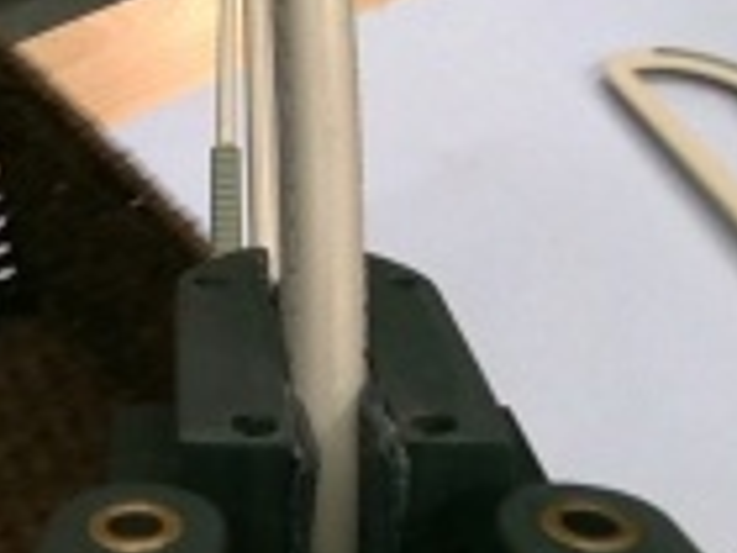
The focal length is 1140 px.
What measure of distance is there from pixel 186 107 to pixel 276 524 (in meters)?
0.416

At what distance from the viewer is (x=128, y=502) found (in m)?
0.073

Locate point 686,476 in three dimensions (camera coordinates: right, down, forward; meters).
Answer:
(0.101, 0.065, 0.391)

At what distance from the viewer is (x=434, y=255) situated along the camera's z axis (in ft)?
1.451

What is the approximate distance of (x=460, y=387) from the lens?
89 mm

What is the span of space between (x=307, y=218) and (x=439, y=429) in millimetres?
19

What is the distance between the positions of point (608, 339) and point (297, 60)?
35.1cm

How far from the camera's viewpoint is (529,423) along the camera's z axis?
396 mm

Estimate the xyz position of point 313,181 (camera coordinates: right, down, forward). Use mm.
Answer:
(-5, -7, 89)

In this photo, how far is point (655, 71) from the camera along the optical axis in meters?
0.533

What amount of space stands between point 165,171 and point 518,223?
0.460 ft

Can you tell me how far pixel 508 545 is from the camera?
7.2 cm

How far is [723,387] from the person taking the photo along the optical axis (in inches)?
16.49

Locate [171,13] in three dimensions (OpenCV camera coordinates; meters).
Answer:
(-0.098, -0.130, 0.553)

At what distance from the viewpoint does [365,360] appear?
92 millimetres

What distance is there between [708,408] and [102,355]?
20.6 centimetres

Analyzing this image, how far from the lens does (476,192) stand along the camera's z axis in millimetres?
468
